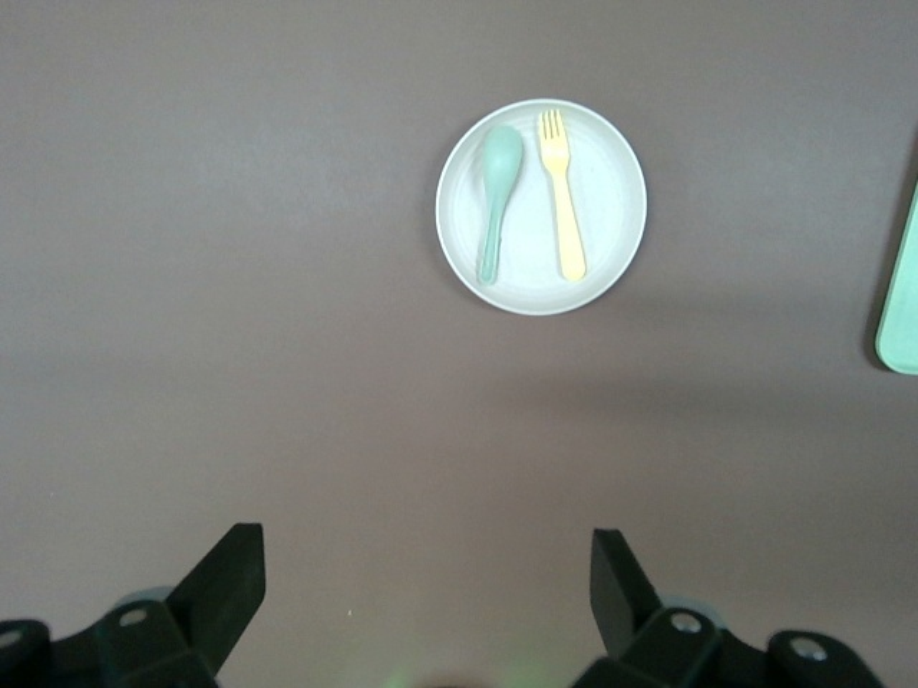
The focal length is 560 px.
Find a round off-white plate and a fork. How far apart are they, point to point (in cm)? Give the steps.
Round off-white plate: at (604, 172), depth ≈ 53.7 cm
Fork: at (552, 136), depth ≈ 52.7 cm
Difference in the image plane ≈ 6.0 cm
Depth difference = 53.7 - 52.7 = 1.0 cm
Total distance = sqrt(difference in the image plane^2 + depth difference^2) = sqrt(6.0^2 + 1.0^2) = 6.1 cm
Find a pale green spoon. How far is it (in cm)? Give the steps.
Location: (502, 142)
Opposite edges: (498, 257), (504, 126)
Size in the image = sqrt((504 - 498)^2 + (257 - 126)^2) = 131 px
Real size ≈ 12.4 cm
Depth = focal length * real size / size in the image = 560 * 12.4 / 131 = 53.0 cm
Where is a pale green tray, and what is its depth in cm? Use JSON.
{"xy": [897, 337], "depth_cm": 55.7}
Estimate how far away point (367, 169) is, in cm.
54.7
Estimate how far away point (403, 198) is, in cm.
55.2
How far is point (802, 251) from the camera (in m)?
0.548
